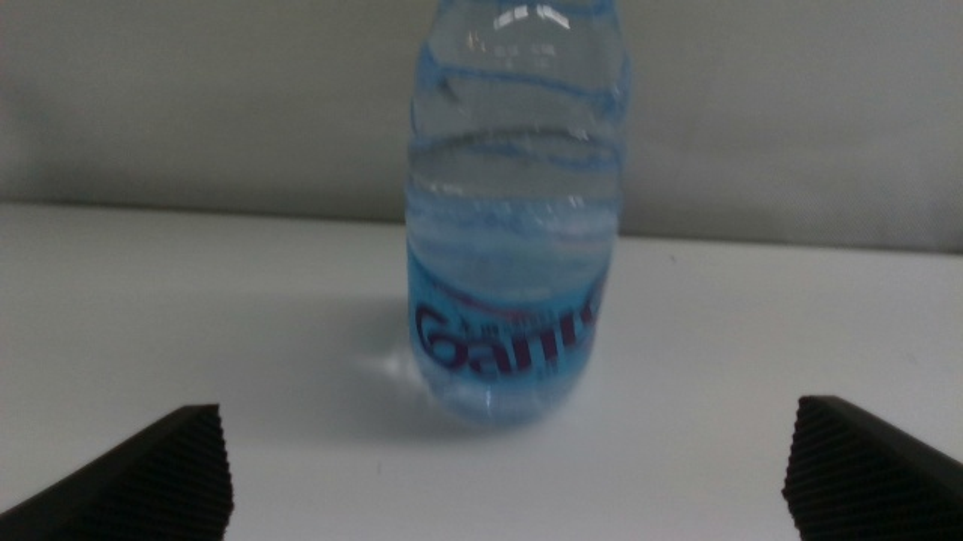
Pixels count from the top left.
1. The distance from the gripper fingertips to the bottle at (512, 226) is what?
76 millimetres
